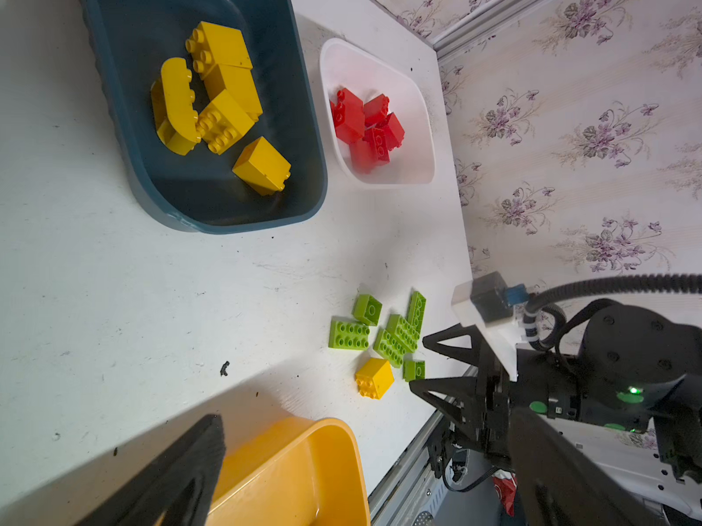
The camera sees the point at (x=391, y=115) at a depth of 46.1 centimeters.
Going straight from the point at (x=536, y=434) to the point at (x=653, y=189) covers 74.6 centimeters.
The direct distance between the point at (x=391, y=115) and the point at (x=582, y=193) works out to 48.6 centimeters.
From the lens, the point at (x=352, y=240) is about 41.9 centimeters away.
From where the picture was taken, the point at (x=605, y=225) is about 60.7 centimeters away.
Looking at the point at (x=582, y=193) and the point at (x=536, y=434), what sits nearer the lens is the point at (x=536, y=434).
